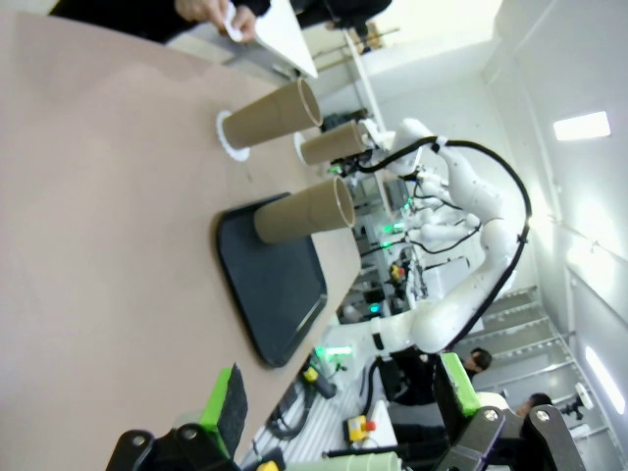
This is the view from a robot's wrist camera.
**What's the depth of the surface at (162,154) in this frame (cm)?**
43.6 cm.

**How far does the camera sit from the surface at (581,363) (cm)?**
320.3 cm.

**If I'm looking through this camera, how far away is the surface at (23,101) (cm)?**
24.4 cm.

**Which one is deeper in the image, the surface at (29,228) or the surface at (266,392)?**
The surface at (266,392).

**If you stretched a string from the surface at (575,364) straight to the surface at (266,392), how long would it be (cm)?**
434.3 cm.

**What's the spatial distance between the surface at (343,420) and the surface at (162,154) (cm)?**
103.0 cm.

